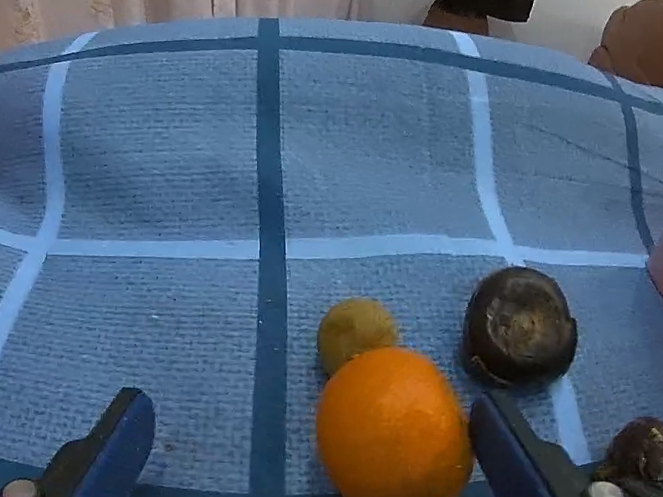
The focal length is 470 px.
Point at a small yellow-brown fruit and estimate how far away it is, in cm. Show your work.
Position in the image: (354, 335)
Opposite edges: (318, 348), (389, 312)
Apparent size = √((389 - 318)² + (348 - 312)²) = 80 px
Actual size ≈ 2.5 cm
Distance from the camera = focal length × actual size / apparent size = 470 × 2.5 / 80 = 14.7 cm
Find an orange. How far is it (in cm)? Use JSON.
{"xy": [391, 431], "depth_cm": 10.2}
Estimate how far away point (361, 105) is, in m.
0.211
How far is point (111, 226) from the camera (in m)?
0.197
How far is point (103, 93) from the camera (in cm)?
19.7
